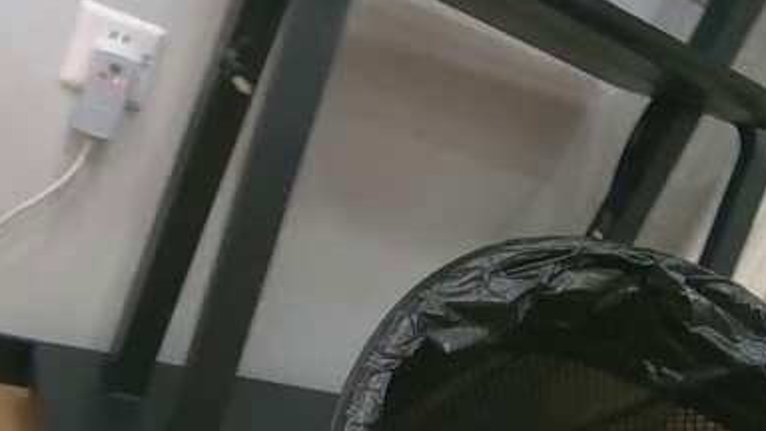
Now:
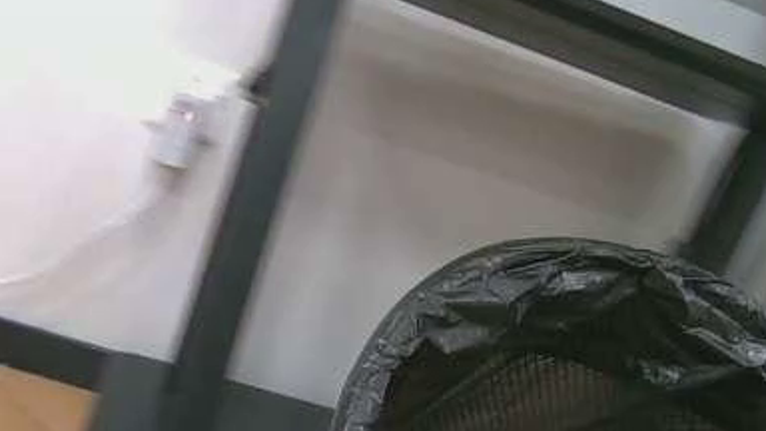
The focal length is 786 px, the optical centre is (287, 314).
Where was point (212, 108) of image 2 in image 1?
[139, 70]
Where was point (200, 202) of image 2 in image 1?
[123, 174]
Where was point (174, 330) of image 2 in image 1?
[100, 314]
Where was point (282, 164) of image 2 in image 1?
[287, 165]
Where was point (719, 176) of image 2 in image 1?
[631, 145]
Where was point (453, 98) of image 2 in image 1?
[389, 62]
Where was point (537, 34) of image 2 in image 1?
[508, 14]
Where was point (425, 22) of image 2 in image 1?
out of view
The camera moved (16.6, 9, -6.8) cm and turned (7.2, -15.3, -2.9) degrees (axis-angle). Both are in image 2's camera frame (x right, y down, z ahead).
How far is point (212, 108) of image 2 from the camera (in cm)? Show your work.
Match in image 1: (139, 70)
Lens distortion: small
Corrected for the turn = (139, 70) rotated by (-7.2, 15.3, 2.9) degrees = (362, 176)
Disparity in x = 362 - 212 = 150 px
Pixels from centre = 362 - 287 = 75 px
Depth = (focal length × move right - pixels from centre × move ahead) / disparity = (786 × 16.6 - 75 × (-6.8)) / 150 = (13047.6 - (-510)) / 150 = 13557.6 / 150 = 90.4 cm
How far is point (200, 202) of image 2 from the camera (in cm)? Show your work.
Match in image 1: (123, 174)
Lens distortion: small
Corrected for the turn = (123, 174) rotated by (-7.2, 15.3, 2.9) degrees = (341, 274)
Disparity in x = 341 - 200 = 141 px
Pixels from centre = 341 - 287 = 54 px
Depth = (focal length × move right - pixels from centre × move ahead) / disparity = (786 × 16.6 - 54 × (-6.8)) / 141 = (13047.6 - (-367.2)) / 141 = 13414.8 / 141 = 95.1 cm
